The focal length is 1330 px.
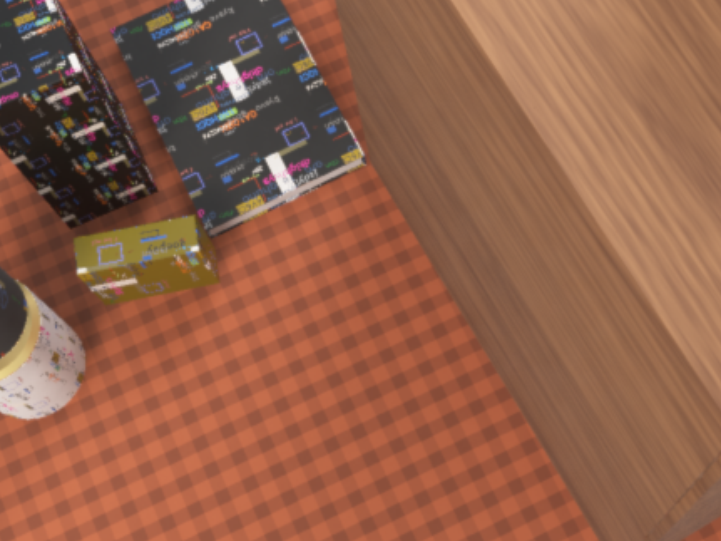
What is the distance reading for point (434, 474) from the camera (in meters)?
0.916

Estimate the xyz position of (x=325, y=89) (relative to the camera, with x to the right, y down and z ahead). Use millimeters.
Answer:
(-26, -135, 995)

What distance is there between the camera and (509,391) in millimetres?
924

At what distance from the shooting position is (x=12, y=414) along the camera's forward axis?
93.8cm

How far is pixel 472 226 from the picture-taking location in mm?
724

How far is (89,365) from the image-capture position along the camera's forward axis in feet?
3.159

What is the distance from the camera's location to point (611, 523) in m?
0.802

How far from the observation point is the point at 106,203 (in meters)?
0.982

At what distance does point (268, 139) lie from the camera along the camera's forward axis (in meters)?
0.986

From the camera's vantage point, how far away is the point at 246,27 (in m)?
1.017

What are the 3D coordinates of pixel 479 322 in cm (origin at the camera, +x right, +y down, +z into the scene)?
(7.9, 3.5, 88.9)
